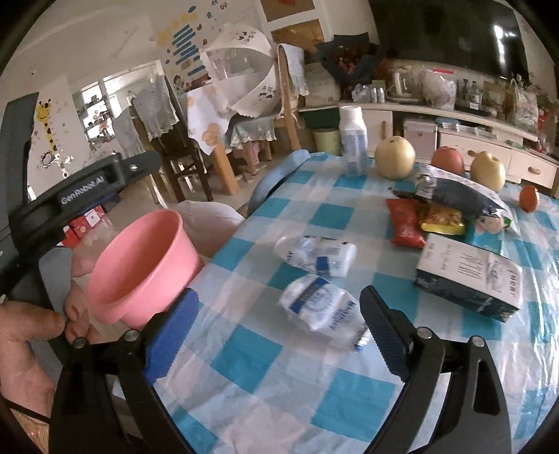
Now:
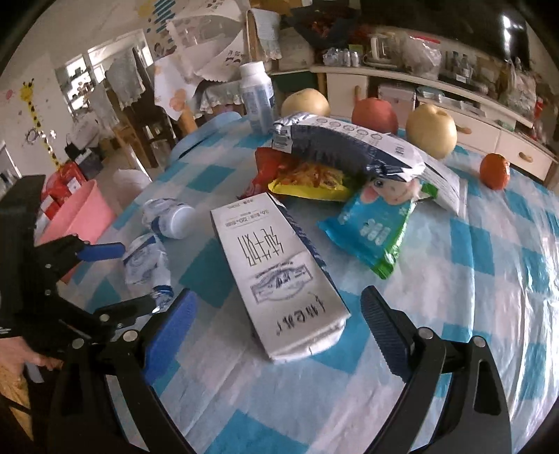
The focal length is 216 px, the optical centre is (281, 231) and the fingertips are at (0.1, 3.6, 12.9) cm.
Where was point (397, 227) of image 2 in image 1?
[499, 248]
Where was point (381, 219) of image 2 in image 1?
[490, 244]
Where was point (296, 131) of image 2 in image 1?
[440, 183]
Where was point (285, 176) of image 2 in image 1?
[426, 217]
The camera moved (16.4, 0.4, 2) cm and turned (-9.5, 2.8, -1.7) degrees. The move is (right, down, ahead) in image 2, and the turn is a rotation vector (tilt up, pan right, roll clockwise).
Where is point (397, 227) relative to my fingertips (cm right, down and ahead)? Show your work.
Same point in image 1: (499, 248)
Lens distortion: too large to triangulate
Depth ≈ 14.9 cm
Right of the camera ≈ 9.0 cm
Down from the camera ≈ -0.3 cm
Offset = (right, down, depth) - fingertips = (9.0, -0.3, 14.9) - (0.1, 3.6, 12.9) = (8.9, -3.9, 2.0) cm
Between the fingers? no
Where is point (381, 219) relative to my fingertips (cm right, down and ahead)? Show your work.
Same point in image 1: (490, 244)
Lens distortion: too large to triangulate
Depth ≈ 15.8 cm
Right of the camera ≈ 7.9 cm
Down from the camera ≈ -1.0 cm
Offset = (right, down, depth) - fingertips = (7.9, -1.0, 15.8) - (0.1, 3.6, 12.9) = (7.8, -4.6, 2.9) cm
Between the fingers? no
